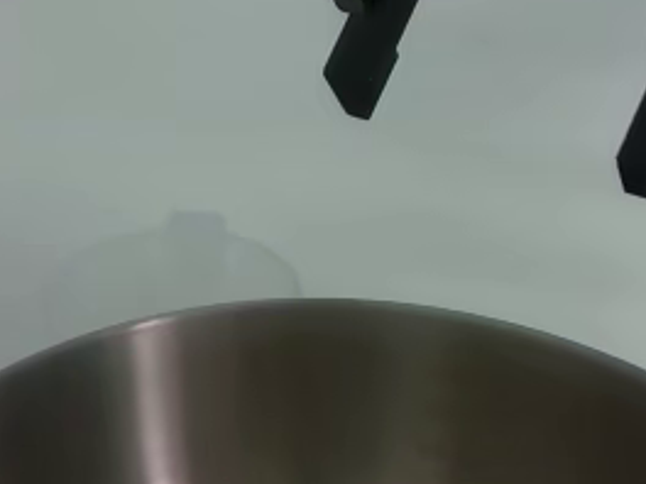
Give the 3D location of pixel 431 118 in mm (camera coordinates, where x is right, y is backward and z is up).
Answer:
(48, -673, 55)

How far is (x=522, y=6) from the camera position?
77.8 centimetres

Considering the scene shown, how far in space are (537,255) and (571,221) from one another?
3.0 cm

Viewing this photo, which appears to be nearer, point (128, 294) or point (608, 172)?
point (128, 294)

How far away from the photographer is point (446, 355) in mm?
396

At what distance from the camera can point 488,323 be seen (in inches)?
15.52

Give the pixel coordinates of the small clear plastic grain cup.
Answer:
(182, 260)

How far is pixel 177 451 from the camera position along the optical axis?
1.290 feet

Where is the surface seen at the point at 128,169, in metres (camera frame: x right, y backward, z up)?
(-0.082, -0.628, 0.031)

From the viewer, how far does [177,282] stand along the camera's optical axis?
1.817 ft

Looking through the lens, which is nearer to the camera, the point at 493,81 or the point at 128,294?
the point at 128,294

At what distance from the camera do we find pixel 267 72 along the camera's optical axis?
710mm

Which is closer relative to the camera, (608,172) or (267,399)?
(267,399)

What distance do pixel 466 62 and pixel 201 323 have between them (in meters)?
0.36

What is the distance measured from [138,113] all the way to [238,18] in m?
0.12

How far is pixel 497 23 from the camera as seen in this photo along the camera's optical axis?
2.492 ft

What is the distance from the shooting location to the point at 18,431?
1.204 ft

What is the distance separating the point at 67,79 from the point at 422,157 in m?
0.18
